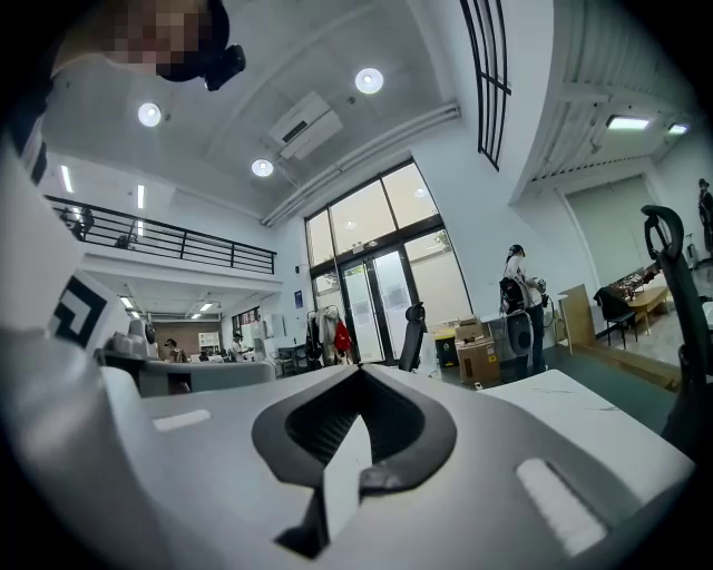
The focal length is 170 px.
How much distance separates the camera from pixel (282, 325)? about 4.30m
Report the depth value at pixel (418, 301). about 3.04m
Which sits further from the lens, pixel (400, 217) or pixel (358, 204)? pixel (358, 204)
